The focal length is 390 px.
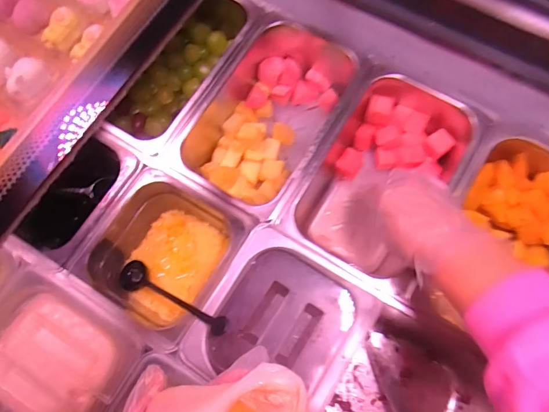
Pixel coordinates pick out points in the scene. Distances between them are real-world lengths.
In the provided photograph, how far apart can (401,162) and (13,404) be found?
1.735 feet

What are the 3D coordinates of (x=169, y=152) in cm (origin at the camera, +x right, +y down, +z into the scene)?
(-13.1, -6.7, 49.4)

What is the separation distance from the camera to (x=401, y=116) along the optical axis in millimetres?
520

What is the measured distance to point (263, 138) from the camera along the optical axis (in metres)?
0.559

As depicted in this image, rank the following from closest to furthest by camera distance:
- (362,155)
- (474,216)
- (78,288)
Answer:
(78,288), (474,216), (362,155)

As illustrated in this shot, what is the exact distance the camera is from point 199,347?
417 mm

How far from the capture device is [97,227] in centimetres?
46.3

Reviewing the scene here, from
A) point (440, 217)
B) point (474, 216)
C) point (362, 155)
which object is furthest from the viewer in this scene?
point (362, 155)

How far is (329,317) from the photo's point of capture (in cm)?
42.5

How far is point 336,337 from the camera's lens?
1.374 feet

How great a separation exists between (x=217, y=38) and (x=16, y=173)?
36.7 cm

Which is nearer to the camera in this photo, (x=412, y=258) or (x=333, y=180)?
(x=412, y=258)

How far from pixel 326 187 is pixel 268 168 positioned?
3.40 inches

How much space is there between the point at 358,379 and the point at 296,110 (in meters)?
0.379

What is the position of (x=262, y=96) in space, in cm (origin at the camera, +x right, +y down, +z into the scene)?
(-1.7, -15.8, 57.1)

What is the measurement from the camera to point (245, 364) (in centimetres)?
28.5

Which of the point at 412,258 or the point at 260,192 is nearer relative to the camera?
the point at 412,258

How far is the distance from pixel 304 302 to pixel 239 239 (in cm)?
10.2

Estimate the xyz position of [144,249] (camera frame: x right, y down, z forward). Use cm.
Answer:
(-17.6, 5.9, 53.4)

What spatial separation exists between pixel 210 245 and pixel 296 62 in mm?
297

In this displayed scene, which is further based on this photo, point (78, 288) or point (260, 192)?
point (260, 192)

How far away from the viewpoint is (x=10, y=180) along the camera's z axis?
319 millimetres

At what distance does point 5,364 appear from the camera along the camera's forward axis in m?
0.433
